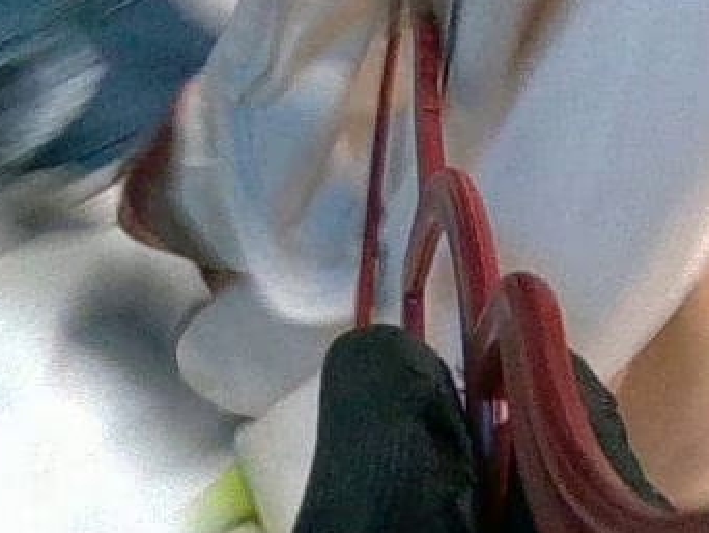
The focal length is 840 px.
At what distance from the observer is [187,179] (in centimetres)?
27.9

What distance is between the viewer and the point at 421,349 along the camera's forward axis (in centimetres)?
8.0

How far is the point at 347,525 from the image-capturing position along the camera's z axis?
0.209 ft

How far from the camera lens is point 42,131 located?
1.210ft

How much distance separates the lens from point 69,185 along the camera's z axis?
39.2 centimetres

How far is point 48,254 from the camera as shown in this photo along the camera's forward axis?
0.37m

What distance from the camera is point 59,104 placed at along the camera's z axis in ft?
1.25

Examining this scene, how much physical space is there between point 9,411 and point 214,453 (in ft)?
0.26

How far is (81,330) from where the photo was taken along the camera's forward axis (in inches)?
13.94

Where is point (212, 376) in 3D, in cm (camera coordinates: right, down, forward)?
(-5.5, 4.3, 33.1)

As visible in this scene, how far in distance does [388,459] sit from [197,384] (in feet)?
0.93

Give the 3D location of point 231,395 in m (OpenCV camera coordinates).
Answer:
(-0.048, 0.051, 0.334)

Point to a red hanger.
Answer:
(569, 473)

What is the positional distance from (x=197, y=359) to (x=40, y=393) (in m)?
0.06
